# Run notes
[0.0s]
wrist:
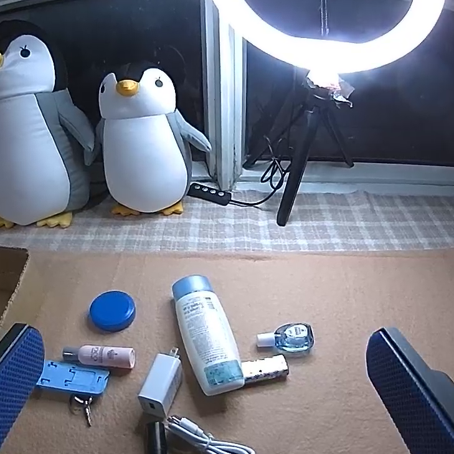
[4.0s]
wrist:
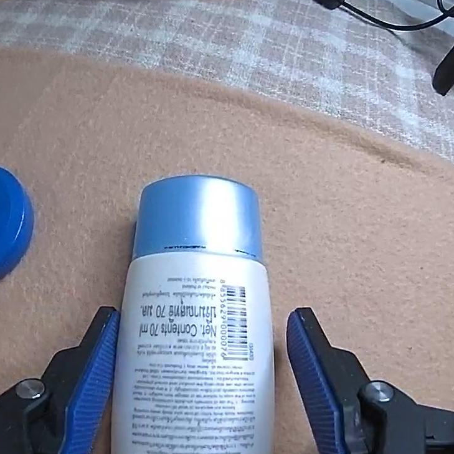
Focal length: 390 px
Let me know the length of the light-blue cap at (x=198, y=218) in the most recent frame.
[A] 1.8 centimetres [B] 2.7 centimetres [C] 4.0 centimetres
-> C
